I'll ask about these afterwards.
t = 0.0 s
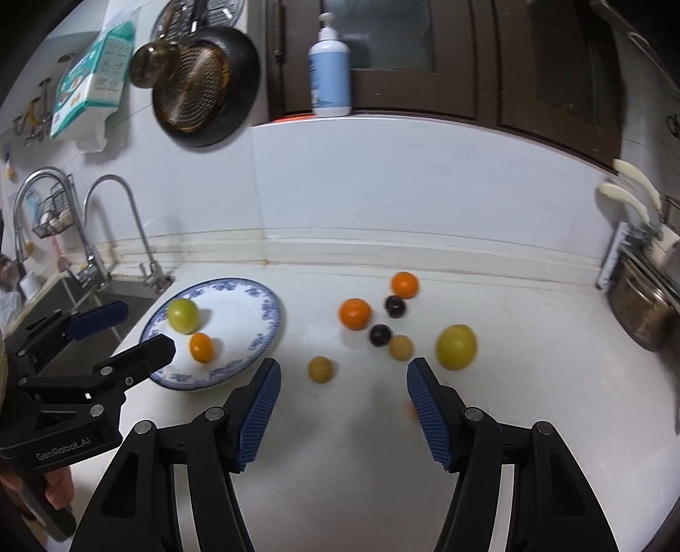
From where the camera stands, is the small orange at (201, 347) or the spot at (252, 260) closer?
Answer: small orange at (201, 347)
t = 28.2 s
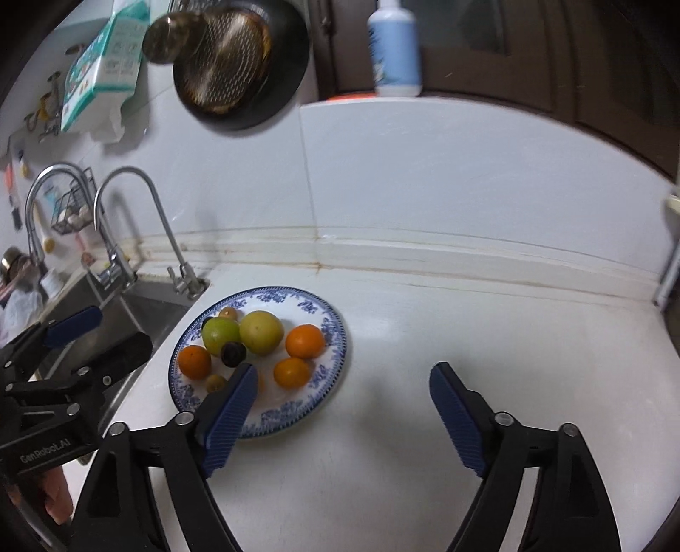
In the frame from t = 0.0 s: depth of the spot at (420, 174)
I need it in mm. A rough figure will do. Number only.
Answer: 357
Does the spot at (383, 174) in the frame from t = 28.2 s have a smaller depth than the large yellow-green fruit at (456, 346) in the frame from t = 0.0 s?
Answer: No
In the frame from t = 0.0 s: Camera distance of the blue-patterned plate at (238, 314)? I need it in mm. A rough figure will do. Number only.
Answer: 350
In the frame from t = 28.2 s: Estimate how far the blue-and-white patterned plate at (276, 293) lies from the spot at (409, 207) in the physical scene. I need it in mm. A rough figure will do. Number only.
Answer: 217
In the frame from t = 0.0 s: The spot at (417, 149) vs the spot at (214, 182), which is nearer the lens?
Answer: spot at (417, 149)
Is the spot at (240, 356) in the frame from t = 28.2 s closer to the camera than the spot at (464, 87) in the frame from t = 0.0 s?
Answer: Yes
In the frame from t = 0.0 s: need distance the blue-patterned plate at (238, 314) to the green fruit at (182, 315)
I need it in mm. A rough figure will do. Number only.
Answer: 81
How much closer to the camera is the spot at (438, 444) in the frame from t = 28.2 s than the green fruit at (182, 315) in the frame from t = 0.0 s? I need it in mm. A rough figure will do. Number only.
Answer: 109
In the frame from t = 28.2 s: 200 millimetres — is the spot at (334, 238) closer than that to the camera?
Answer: No
